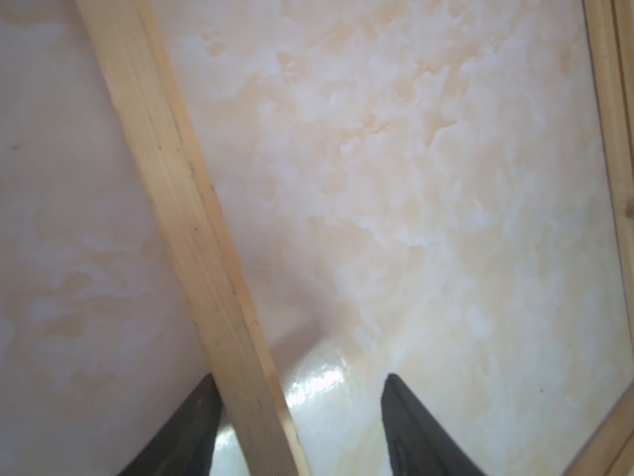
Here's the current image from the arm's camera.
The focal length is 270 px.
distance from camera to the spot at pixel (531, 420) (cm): 18.5
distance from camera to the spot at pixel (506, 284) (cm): 17.3
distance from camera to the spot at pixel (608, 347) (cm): 23.0
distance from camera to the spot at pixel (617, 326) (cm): 23.7
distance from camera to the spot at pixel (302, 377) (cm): 11.1
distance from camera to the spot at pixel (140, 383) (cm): 8.5
